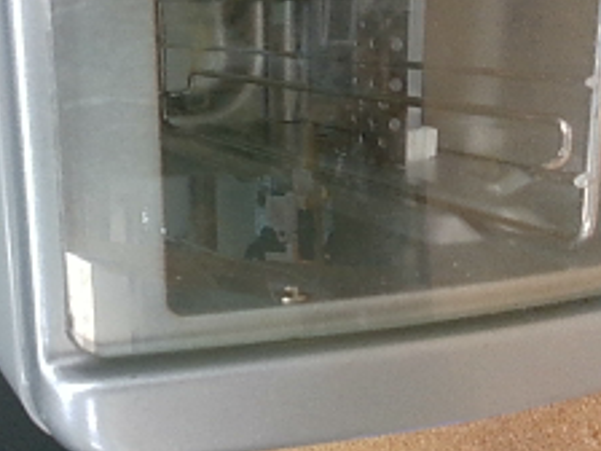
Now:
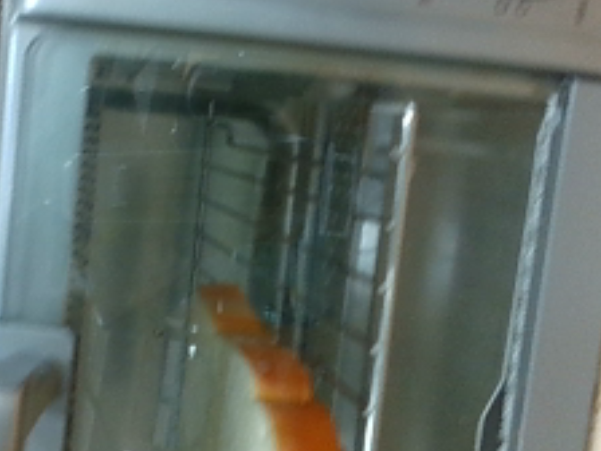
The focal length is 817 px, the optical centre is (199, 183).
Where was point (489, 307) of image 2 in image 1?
out of view
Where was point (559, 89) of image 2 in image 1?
out of view
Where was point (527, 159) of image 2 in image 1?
out of view
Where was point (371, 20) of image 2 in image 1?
out of view
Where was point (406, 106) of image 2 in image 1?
out of view
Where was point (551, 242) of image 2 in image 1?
out of view
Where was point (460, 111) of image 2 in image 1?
out of view
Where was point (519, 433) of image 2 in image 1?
out of view
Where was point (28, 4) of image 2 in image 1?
out of view
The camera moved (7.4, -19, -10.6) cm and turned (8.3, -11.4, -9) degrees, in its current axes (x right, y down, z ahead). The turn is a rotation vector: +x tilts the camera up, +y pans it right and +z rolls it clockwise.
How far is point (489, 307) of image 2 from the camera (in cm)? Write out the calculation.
In image 1: out of view, so can't triangulate
Estimated depth ≈ 24.6 cm
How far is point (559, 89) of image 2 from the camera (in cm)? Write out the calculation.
In image 1: out of view, so can't triangulate
Estimated depth ≈ 23.6 cm
